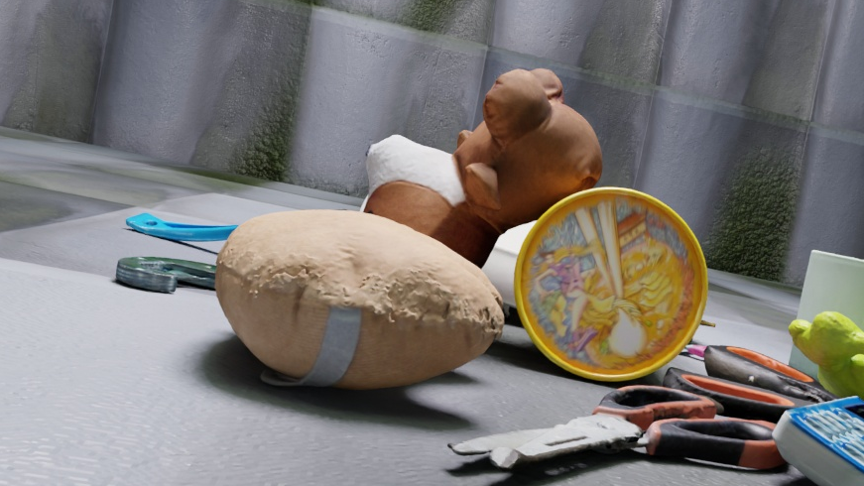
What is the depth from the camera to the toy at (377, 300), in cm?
48.0
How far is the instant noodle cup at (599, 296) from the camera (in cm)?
60.7
